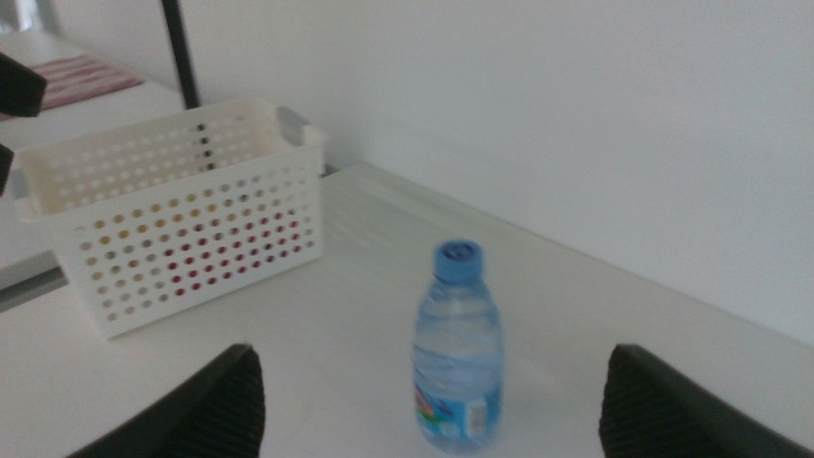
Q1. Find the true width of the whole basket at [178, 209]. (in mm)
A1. 249

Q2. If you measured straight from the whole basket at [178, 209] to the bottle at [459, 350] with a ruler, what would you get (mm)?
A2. 310

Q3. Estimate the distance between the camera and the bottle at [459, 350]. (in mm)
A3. 365

